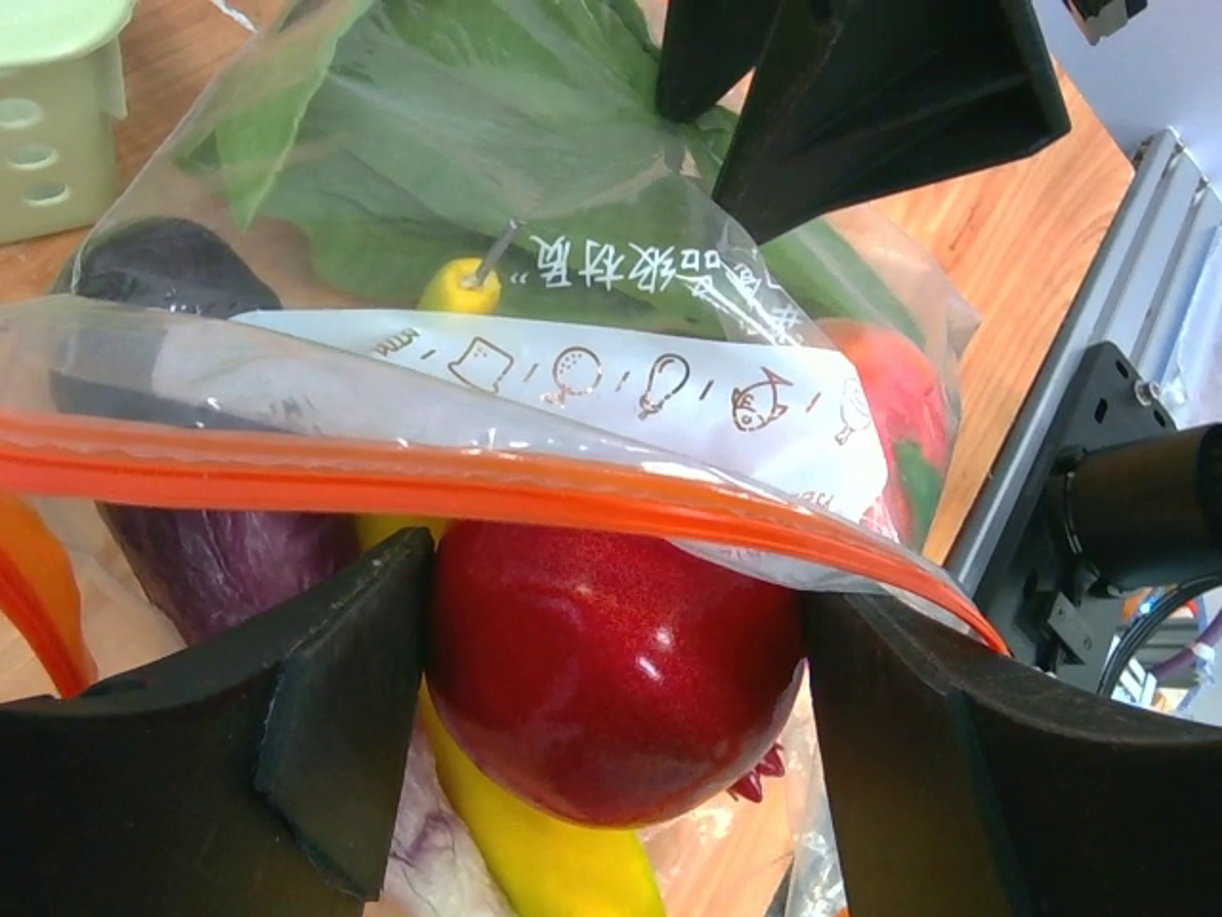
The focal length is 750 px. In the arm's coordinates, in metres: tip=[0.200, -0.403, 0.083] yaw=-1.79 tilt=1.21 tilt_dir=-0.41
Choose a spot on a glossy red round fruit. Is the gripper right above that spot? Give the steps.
Glossy red round fruit: pixel (611, 660)
Where the gripper would land: (619, 558)
Error right in the image ≈ -0.016 m
Error up in the image ≈ -0.021 m
Image right, in the arm's axes = (cos(yaw), sin(yaw)) = (cos(-1.79), sin(-1.79)) = (-0.217, -0.976)
Image up, in the arm's axes = (-sin(yaw), cos(yaw)) = (0.976, -0.217)
Move = error right × image right + error up × image up = -0.016 × (-0.217, -0.976) + (-0.021) × (0.976, -0.217) = (-0.017, 0.020) m
Target = tip + move = (0.200, -0.403) + (-0.017, 0.020) = (0.183, -0.383) m
Distance to move = √((-0.017)² + 0.020²) = 0.026 m
Lined up (within 0.02 m)? 0.026 ≥ 0.02, so no
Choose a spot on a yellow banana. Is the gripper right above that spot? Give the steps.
Yellow banana: pixel (516, 841)
Where the gripper would land: (619, 558)
Error right in the image ≈ -0.012 m
Error up in the image ≈ -0.054 m
Image right, in the arm's axes = (cos(yaw), sin(yaw)) = (cos(-1.79), sin(-1.79)) = (-0.217, -0.976)
Image up, in the arm's axes = (-sin(yaw), cos(yaw)) = (0.976, -0.217)
Move = error right × image right + error up × image up = -0.012 × (-0.217, -0.976) + (-0.054) × (0.976, -0.217) = (-0.050, 0.023) m
Target = tip + move = (0.200, -0.403) + (-0.050, 0.023) = (0.150, -0.380) m
Distance to move = √((-0.050)² + 0.023²) = 0.055 m
Lined up (within 0.02 m)? 0.055 ≥ 0.02, so no
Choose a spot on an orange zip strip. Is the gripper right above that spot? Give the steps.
Orange zip strip: pixel (382, 469)
Where the gripper would land: (619, 558)
Error right in the image ≈ -0.052 m
Error up in the image ≈ 0.000 m
Image right, in the arm's axes = (cos(yaw), sin(yaw)) = (cos(-1.79), sin(-1.79)) = (-0.217, -0.976)
Image up, in the arm's axes = (-sin(yaw), cos(yaw)) = (0.976, -0.217)
Move = error right × image right + error up × image up = -0.052 × (-0.217, -0.976) + 0.000 × (0.976, -0.217) = (0.011, 0.051) m
Target = tip + move = (0.200, -0.403) + (0.011, 0.051) = (0.211, -0.352) m
Distance to move = √(0.011² + 0.051²) = 0.052 m
Lined up (within 0.02 m)? 0.052 ≥ 0.02, so no
